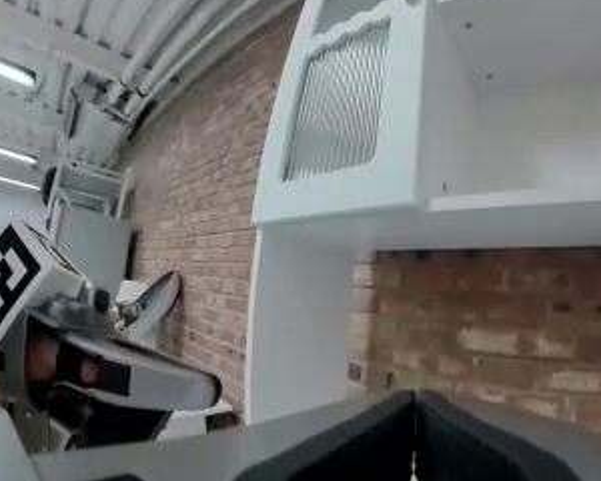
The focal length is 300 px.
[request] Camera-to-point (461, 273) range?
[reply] 0.53 m.
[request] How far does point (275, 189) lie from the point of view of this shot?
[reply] 0.48 m.
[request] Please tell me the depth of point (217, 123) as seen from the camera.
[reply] 1.59 m.
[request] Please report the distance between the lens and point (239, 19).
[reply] 1.64 m.
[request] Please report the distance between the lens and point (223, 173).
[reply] 1.40 m.
